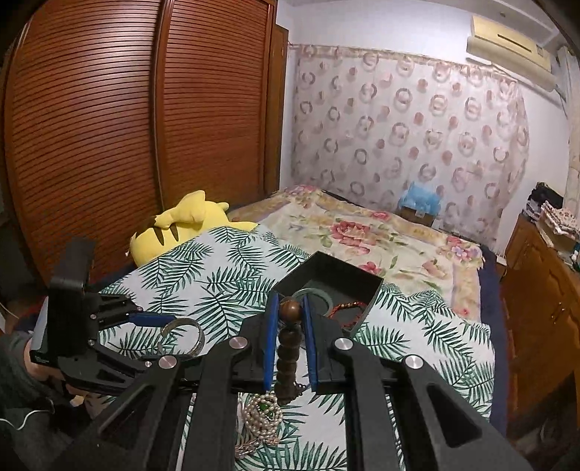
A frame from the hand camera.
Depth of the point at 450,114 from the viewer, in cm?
137
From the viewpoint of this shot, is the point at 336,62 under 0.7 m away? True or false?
False
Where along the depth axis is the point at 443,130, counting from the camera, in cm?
147
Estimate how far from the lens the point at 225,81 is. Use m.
0.97
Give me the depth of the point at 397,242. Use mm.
1140
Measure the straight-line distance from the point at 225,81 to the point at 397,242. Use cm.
125
